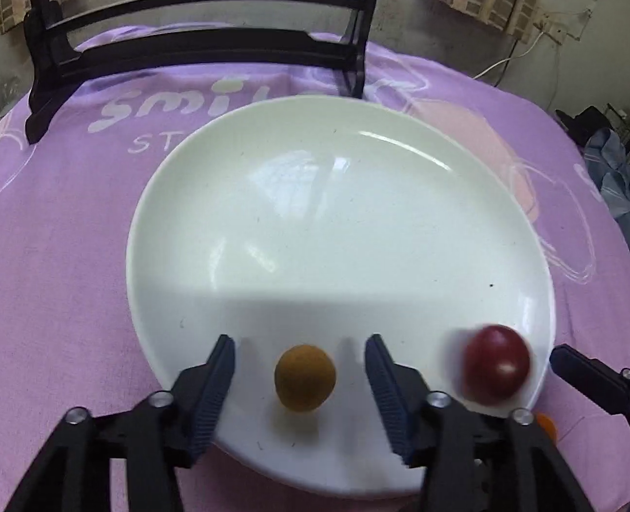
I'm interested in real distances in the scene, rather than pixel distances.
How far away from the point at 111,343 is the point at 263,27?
289 mm

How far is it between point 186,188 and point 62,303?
104 millimetres

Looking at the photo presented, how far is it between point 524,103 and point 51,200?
25.01 inches

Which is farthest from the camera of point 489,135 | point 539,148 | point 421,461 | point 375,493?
point 539,148

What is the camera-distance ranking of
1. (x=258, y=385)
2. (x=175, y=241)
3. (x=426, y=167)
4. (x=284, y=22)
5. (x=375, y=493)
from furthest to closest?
(x=284, y=22) → (x=426, y=167) → (x=175, y=241) → (x=258, y=385) → (x=375, y=493)

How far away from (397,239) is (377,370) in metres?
0.103

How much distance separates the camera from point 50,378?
105 mm

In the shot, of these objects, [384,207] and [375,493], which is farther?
[384,207]

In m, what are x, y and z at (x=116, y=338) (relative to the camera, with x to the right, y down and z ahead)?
(-0.103, 0.042, 0.127)

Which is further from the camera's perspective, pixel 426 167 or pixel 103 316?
pixel 426 167

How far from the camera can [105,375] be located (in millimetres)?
116

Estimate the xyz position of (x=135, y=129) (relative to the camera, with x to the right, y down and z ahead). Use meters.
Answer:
(-0.148, -0.108, 0.203)

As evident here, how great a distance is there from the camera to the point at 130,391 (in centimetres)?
11.6

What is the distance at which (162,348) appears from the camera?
104 millimetres

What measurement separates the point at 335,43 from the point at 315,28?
65.8 cm

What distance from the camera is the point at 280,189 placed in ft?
0.618

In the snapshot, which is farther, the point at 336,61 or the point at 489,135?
the point at 489,135

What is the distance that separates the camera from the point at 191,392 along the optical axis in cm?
7.7

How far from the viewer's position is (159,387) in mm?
120

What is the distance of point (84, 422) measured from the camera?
0.176 feet

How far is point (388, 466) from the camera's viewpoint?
0.101 meters

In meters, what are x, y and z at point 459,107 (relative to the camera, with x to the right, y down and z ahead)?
(0.170, -0.173, 0.290)

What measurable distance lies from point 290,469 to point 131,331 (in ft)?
0.341
